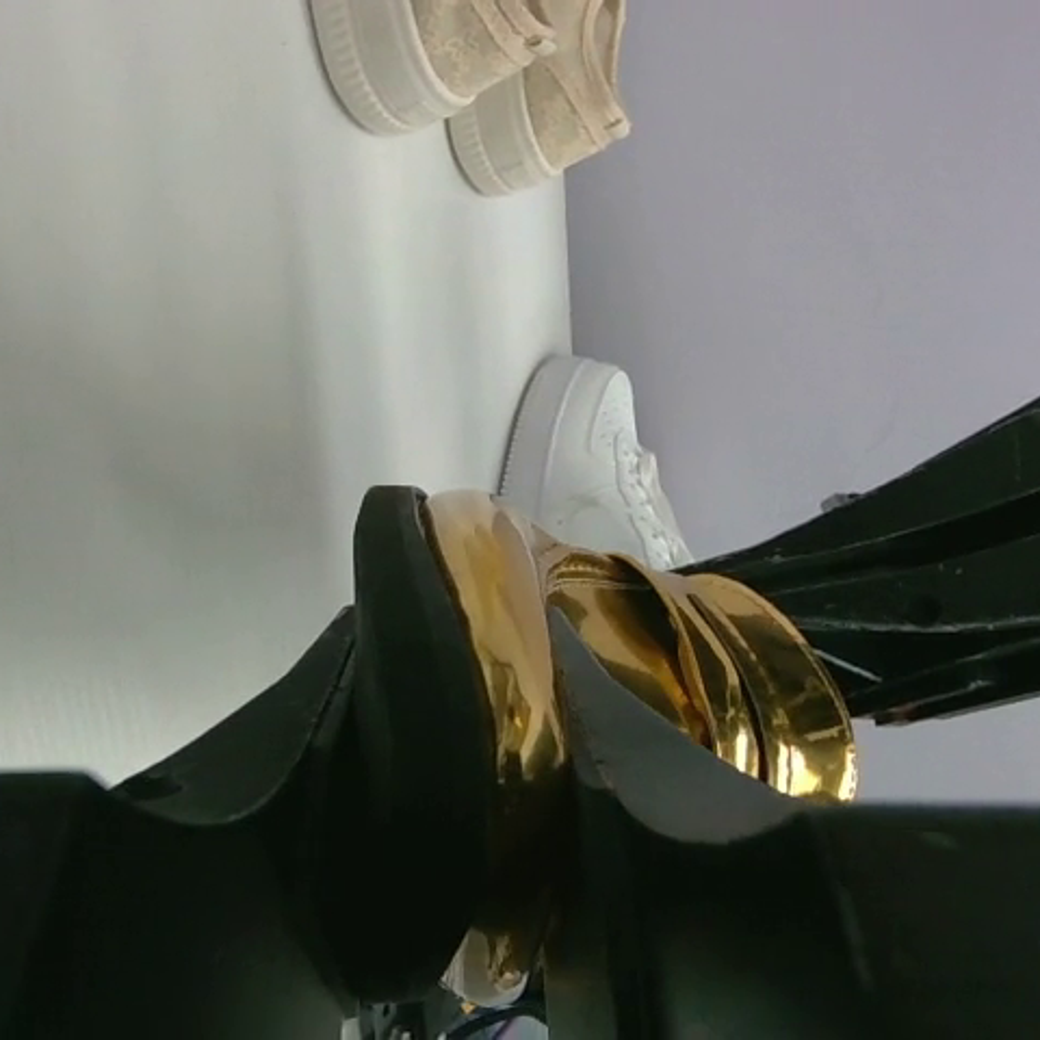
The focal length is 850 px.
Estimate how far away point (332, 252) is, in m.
0.373
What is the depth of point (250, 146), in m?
0.323
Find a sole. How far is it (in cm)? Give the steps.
Position in the image: (501, 157)
Edges: (456, 155), (532, 128)
Size in the image = √((532 - 456)² + (155 - 128)²) = 81 px
Actual size ≈ 4.3 cm
Distance from the camera = focal length × actual size / size in the image = 850 × 4.3 / 81 = 45.1 cm
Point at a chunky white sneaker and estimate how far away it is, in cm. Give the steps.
Position in the image: (408, 63)
Edges: (326, 67), (525, 67)
Size in the image = 525 - 326 = 199 px
Actual size ≈ 8.5 cm
Distance from the camera = focal length × actual size / size in the image = 850 × 8.5 / 199 = 36.3 cm
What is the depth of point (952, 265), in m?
0.568
